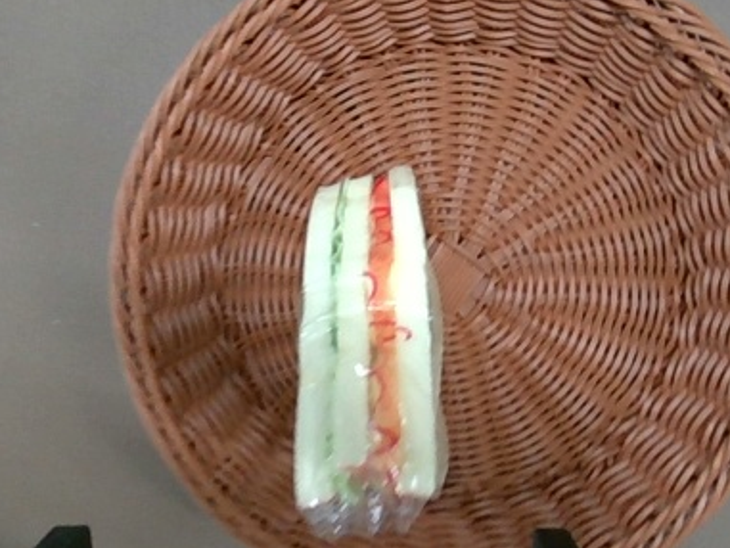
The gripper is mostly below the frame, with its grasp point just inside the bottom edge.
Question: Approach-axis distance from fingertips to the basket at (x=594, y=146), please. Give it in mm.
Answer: Around 193 millimetres to go.

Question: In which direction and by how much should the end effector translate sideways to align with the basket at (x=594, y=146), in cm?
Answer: Should be 11.5 centimetres to the right.

